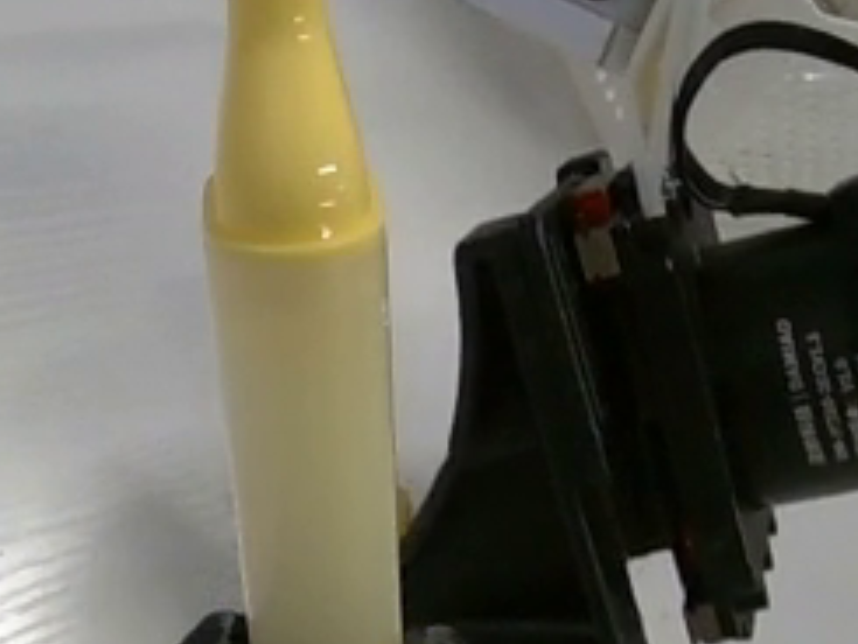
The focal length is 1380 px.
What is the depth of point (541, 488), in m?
0.26
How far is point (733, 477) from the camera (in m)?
0.27
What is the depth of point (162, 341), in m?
0.37
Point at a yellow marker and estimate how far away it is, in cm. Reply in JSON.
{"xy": [295, 218], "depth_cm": 10.2}
